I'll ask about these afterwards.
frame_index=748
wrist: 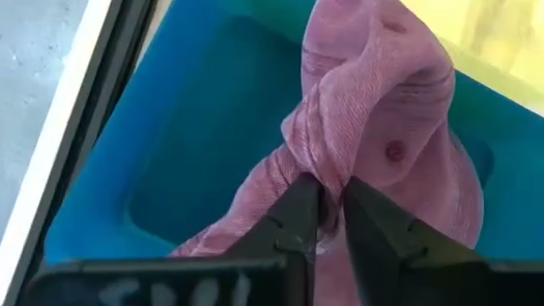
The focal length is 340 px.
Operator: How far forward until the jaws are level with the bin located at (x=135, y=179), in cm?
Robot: Approx. 10.0cm
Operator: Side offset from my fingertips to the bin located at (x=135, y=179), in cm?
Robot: Left: 12.2cm
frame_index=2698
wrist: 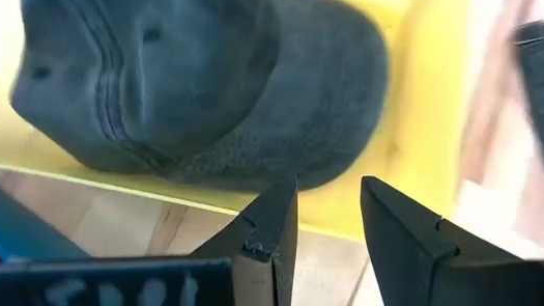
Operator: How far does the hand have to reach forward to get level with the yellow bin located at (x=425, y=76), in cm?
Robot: Approx. 14.9cm
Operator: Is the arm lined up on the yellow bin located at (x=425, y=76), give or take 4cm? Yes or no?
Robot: No
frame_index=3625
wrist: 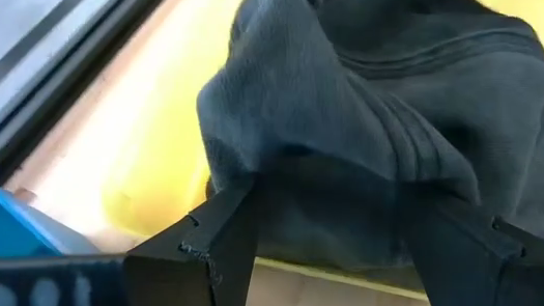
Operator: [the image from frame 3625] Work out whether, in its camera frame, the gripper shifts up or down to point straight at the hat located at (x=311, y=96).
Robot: Up
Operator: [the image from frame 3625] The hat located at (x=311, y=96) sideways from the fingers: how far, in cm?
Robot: Left: 0.8cm
